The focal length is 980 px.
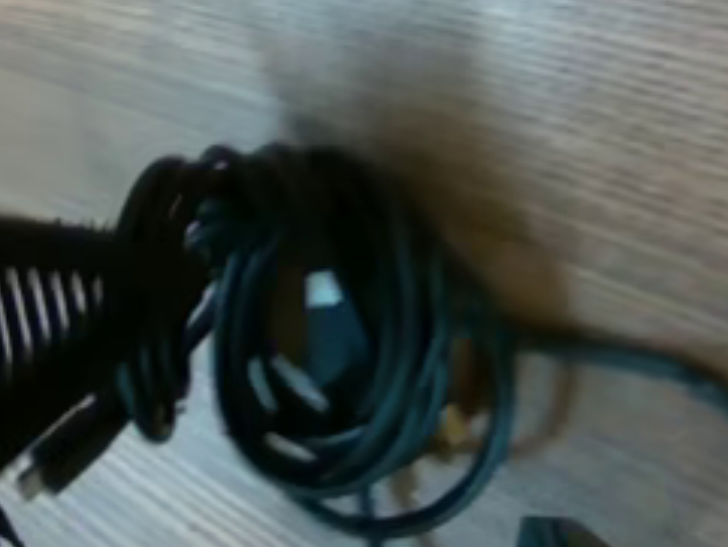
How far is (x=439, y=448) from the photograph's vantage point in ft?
0.884

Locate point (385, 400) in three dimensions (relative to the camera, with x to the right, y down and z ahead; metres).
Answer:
(0.005, 0.031, 0.250)

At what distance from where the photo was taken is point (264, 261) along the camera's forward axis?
0.864ft

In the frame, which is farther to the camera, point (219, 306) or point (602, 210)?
point (219, 306)

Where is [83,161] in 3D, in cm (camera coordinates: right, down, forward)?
(-9.8, -3.9, 33.2)

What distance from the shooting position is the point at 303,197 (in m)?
0.253

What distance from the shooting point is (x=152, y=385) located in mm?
238

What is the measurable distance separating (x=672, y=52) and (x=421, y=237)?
7.3 cm

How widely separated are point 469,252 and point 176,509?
0.148m

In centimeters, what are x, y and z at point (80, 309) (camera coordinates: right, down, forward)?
(-6.5, 0.8, 22.0)

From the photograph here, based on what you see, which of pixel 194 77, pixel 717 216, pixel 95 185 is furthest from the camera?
pixel 95 185

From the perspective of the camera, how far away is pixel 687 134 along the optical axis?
22.0cm

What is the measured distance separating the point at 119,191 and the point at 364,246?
0.112 meters

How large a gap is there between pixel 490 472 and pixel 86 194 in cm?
16.9

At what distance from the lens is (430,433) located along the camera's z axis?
25.6 cm

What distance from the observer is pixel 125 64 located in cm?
31.3

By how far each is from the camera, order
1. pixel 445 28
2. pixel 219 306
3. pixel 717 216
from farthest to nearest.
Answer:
pixel 219 306 → pixel 445 28 → pixel 717 216

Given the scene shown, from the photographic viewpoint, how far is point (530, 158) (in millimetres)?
241

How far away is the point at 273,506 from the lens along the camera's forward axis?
0.308 meters

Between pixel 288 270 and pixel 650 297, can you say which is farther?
pixel 288 270

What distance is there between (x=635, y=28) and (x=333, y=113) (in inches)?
3.35

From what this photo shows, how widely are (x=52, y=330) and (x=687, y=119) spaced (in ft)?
0.484
